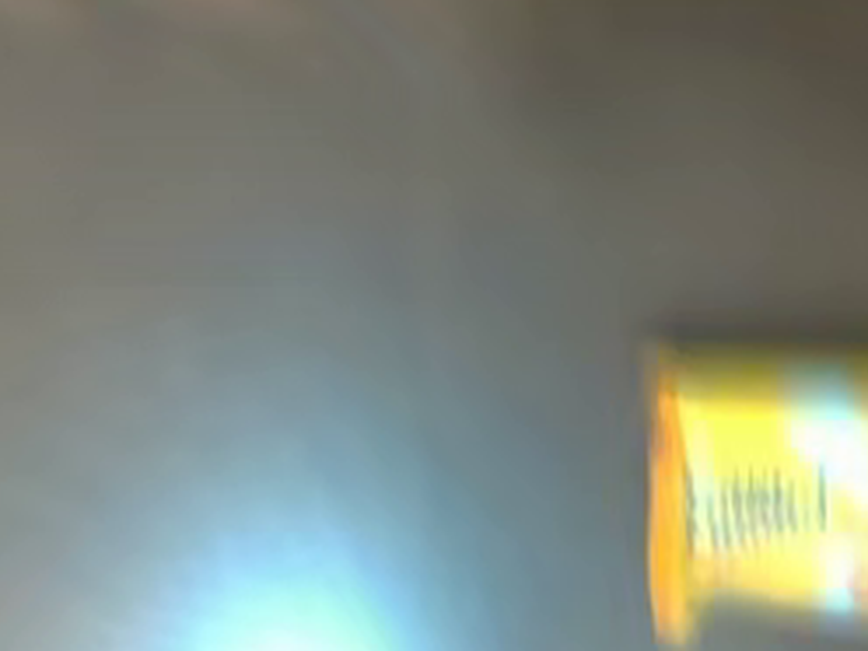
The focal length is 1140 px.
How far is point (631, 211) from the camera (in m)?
0.28
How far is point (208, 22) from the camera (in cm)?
29.0
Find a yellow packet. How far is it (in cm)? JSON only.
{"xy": [799, 435], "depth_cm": 26.0}
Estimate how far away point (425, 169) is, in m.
0.29
